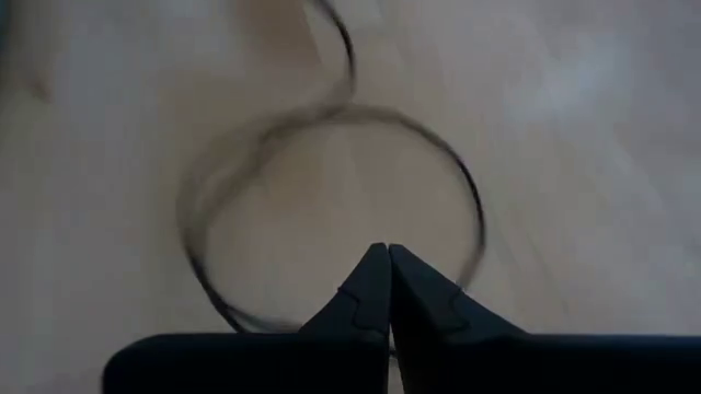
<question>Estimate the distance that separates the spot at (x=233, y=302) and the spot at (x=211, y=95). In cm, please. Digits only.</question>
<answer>10.0</answer>
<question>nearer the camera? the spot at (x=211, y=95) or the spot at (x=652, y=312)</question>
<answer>spot at (x=652, y=312)</answer>
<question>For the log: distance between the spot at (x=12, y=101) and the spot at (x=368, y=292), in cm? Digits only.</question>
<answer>19.6</answer>
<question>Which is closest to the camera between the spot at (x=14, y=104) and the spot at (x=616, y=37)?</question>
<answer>spot at (x=14, y=104)</answer>
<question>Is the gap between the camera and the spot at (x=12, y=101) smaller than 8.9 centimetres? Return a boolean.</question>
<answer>false</answer>
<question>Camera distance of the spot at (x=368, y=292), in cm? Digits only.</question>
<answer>7.3</answer>
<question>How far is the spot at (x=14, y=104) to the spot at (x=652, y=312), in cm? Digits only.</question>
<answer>28.5</answer>
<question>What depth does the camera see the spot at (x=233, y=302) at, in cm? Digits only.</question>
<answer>12.8</answer>
